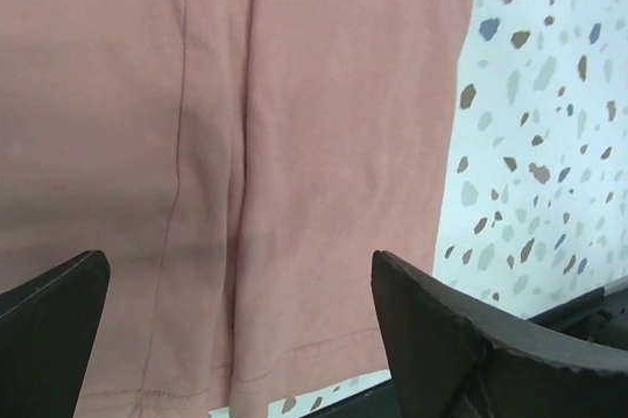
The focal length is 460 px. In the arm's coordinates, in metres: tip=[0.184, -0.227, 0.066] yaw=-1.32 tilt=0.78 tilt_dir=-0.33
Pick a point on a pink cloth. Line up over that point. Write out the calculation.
Pink cloth: at (204, 90)
Where the gripper would land: (183, 221)
Gap right in the picture: about 0.010 m
Gap up in the picture: about 0.054 m
Picture right, in the arm's axes = (cos(yaw), sin(yaw)) = (cos(-1.32), sin(-1.32)) = (0.248, -0.969)
Picture up, in the arm's axes = (-sin(yaw), cos(yaw)) = (0.969, 0.248)
Move = gap right * picture right + gap up * picture up = 0.010 * (0.248, -0.969) + 0.054 * (0.969, 0.248) = (0.055, 0.004) m
New position = tip + move = (0.184, -0.227) + (0.055, 0.004) = (0.239, -0.223) m
Length of the move = sqrt(0.055^2 + 0.004^2) = 0.055 m
Already lined up (within 0.02 m)? 0.055 >= 0.02, so no
